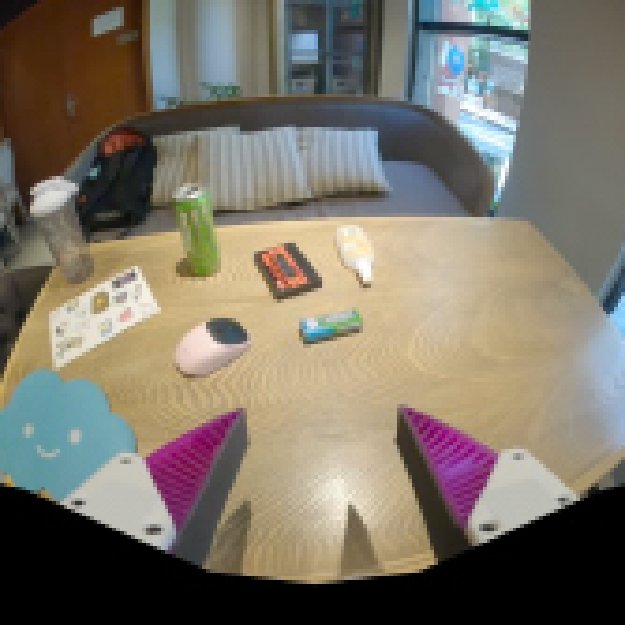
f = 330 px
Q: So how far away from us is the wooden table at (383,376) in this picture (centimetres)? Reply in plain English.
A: From the viewpoint of this photo, the wooden table at (383,376) is 40.8 centimetres away.
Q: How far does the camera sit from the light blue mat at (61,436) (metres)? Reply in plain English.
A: The distance from the camera to the light blue mat at (61,436) is 0.316 metres.
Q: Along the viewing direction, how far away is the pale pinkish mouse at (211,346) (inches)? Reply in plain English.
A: The z-distance from the camera to the pale pinkish mouse at (211,346) is 15.9 inches.
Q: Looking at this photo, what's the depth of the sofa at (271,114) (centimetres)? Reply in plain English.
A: The estimated depth of the sofa at (271,114) from the camera is 130.3 centimetres.
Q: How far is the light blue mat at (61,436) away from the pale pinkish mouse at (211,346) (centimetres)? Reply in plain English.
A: The Euclidean distance from the light blue mat at (61,436) to the pale pinkish mouse at (211,346) measures 26.3 centimetres.
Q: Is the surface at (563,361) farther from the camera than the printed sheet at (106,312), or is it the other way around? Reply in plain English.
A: Comparing the surface at (563,361) with the printed sheet at (106,312), the object at greater depth is the printed sheet at (106,312).
